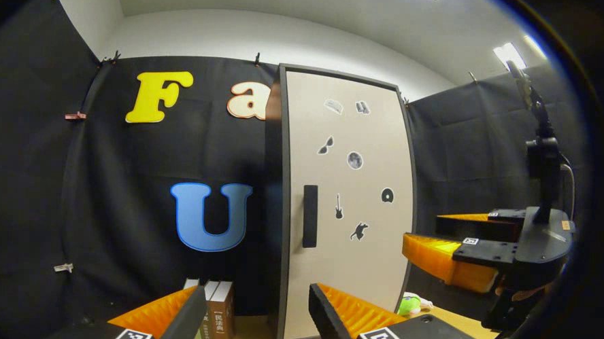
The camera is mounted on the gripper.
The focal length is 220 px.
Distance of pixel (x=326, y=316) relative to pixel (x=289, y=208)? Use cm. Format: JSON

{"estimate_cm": 37.7}

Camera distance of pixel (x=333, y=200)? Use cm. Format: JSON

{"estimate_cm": 50.4}

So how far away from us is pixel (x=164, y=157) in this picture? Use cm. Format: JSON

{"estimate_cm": 73.0}

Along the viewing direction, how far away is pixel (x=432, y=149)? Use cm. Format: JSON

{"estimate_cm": 128.1}

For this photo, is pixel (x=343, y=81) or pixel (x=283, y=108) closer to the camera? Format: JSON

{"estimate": "pixel (x=283, y=108)"}

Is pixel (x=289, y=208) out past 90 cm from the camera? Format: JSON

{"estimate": false}

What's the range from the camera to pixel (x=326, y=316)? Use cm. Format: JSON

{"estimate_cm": 9.5}

